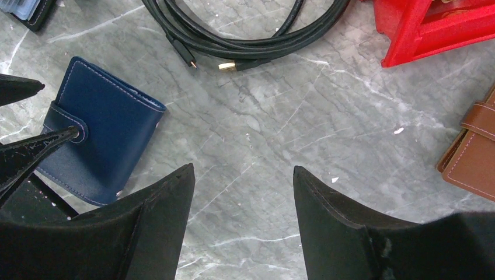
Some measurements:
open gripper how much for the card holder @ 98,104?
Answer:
0.077 m
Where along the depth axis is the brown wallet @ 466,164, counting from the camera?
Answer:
0.196 m
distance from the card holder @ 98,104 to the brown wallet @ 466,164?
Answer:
0.290 m
